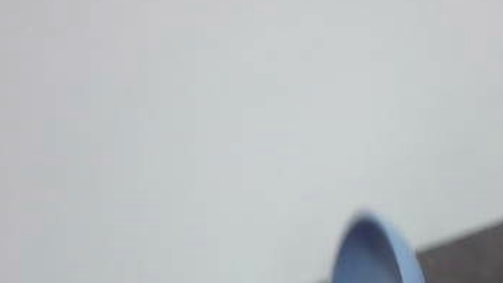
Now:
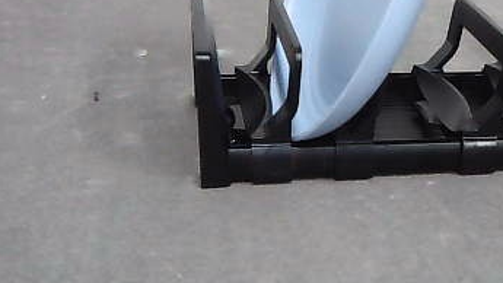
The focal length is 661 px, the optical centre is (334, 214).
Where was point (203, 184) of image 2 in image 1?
out of view
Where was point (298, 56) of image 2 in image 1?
out of view
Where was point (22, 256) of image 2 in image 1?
out of view
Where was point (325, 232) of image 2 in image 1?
out of view
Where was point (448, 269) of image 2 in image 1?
out of view
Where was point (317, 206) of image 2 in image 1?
out of view
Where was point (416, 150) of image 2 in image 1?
out of view
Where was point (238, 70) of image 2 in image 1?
out of view
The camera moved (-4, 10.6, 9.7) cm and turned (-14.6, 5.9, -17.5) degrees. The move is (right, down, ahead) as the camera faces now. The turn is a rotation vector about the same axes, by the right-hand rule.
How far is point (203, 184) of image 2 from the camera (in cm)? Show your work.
In image 1: out of view, so can't triangulate
Estimated depth: about 37.6 cm
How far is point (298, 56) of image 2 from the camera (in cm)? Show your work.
In image 1: out of view, so can't triangulate
Estimated depth: about 35.4 cm
